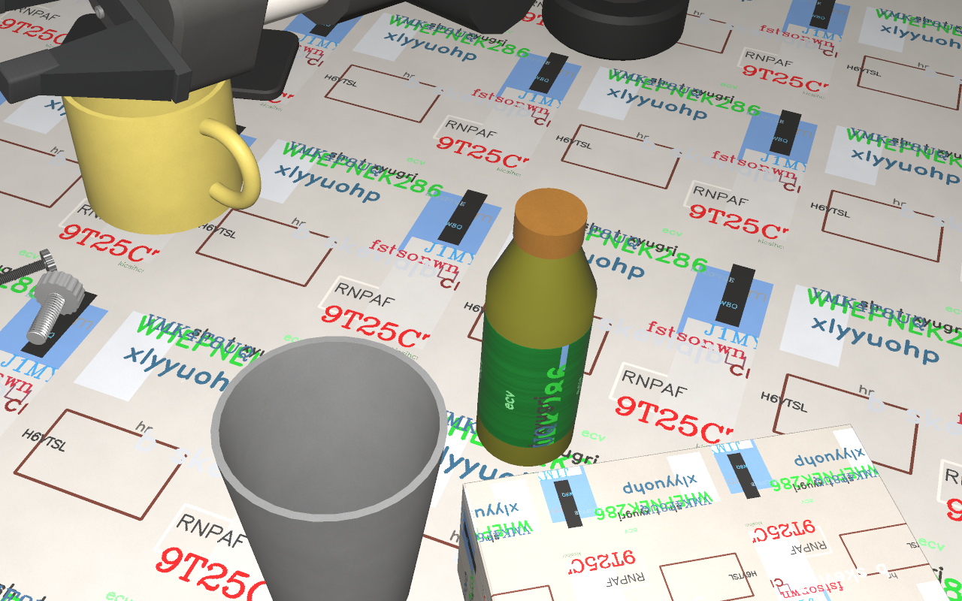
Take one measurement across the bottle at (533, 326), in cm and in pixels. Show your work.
True size ≈ 4.7 cm
Endpoints: (483, 322), (590, 331)
Size in the image = √((590 − 483)² + (331 − 322)²) = 107 px
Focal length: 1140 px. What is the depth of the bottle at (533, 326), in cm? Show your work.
Depth = focal length × true size / size in the image = 1140 × 4.7 / 107 = 50.1 cm
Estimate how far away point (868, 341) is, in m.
0.624
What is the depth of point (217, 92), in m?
0.621
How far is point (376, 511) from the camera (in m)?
0.399
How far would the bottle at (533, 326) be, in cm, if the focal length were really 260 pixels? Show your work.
Depth = focal length × true size / size in the image = 260 × 4.7 / 107 = 11.4 cm
